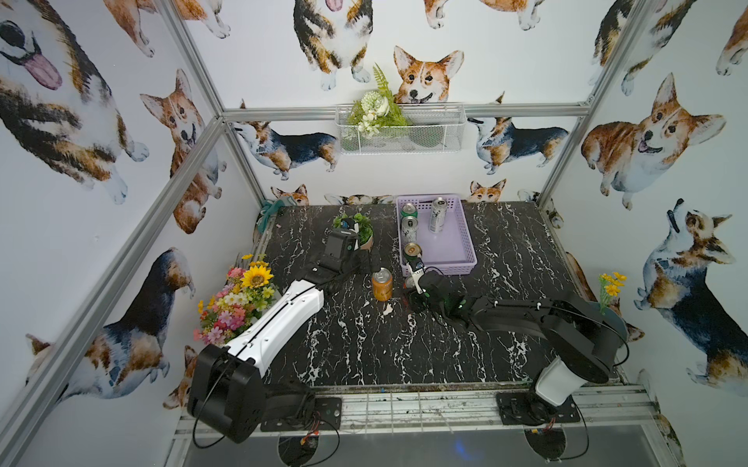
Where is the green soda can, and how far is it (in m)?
(408, 209), 1.074 m
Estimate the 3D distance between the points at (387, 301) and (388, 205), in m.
0.453
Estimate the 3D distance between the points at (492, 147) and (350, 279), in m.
0.709
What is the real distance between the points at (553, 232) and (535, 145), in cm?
37.7
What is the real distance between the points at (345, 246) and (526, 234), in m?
0.803
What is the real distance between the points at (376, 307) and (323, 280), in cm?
40.4
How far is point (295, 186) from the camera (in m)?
1.206
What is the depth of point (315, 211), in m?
1.230
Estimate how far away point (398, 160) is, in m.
1.116
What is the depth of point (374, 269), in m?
0.764
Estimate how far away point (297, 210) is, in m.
1.231
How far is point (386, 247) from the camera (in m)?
1.104
